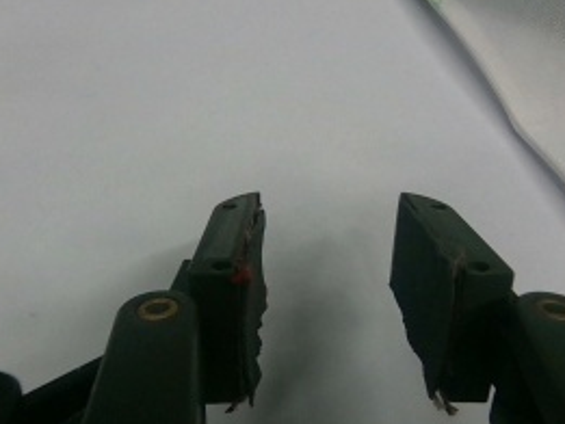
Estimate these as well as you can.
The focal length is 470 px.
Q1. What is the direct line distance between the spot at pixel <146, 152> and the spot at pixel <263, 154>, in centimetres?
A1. 3.7 cm

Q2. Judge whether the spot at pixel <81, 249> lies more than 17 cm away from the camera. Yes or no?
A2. no

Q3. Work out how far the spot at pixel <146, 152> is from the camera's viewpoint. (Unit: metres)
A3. 0.148 m

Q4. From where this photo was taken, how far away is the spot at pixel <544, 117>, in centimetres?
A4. 15.4 cm

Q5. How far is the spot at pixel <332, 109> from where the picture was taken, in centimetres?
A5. 15.7 cm

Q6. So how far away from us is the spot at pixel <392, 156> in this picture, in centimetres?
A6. 14.7 cm

